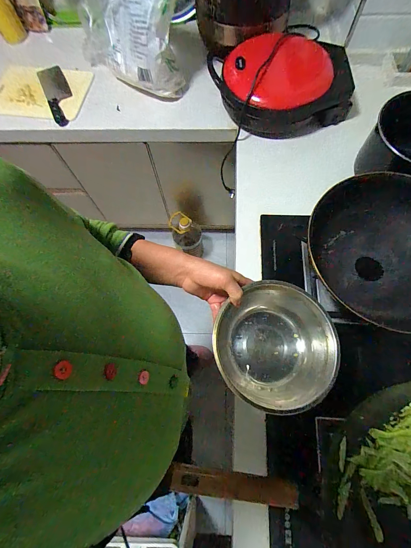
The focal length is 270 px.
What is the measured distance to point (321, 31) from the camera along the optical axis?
2.928ft

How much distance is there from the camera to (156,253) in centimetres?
42.8

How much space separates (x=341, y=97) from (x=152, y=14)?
0.538m

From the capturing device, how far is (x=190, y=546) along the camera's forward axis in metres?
1.017

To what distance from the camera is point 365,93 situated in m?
0.824

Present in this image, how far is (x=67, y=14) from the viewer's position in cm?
100.7

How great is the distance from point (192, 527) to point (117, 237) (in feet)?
3.962

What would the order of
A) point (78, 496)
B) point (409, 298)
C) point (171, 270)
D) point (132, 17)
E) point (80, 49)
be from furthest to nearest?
point (80, 49), point (132, 17), point (409, 298), point (171, 270), point (78, 496)

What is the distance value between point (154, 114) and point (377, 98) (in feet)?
2.266

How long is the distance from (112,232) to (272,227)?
0.446 meters

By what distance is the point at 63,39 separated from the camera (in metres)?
1.003

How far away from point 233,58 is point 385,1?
1.426ft

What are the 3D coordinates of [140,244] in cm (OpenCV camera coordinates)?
(-10.4, -4.7, 43.4)

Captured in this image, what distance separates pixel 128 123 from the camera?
86.0 cm

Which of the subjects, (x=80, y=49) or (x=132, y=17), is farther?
(x=80, y=49)

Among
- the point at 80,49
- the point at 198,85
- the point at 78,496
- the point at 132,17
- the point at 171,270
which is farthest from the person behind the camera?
the point at 80,49

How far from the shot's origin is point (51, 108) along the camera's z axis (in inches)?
33.95

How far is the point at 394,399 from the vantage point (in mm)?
473

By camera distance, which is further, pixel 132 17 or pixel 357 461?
pixel 132 17

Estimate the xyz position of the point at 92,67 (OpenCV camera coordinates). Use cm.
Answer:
(-39.6, -72.3, 95.2)

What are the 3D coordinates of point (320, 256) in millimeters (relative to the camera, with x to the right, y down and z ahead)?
(261, -39, 616)

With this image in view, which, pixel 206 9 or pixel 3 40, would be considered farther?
pixel 3 40

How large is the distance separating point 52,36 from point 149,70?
1.829 ft
